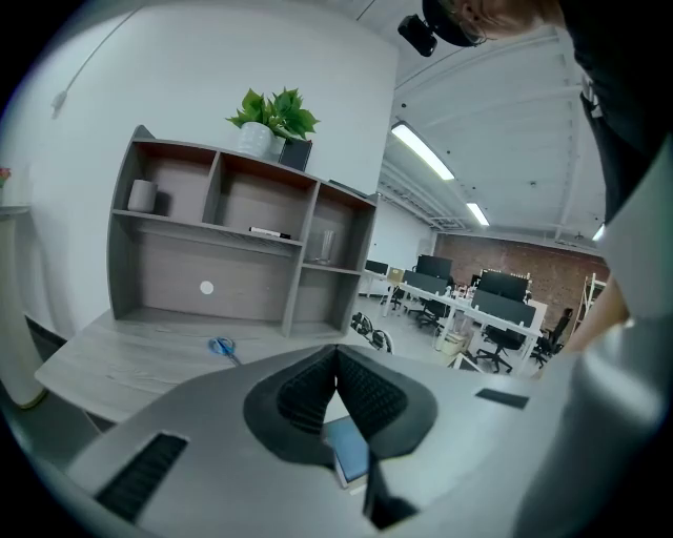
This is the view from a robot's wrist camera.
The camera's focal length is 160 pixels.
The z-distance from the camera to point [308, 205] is 49.9 cm.
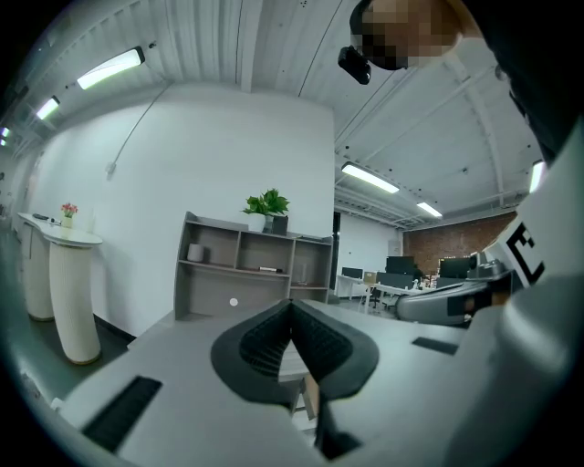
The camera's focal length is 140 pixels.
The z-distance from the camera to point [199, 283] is 71.9 cm.
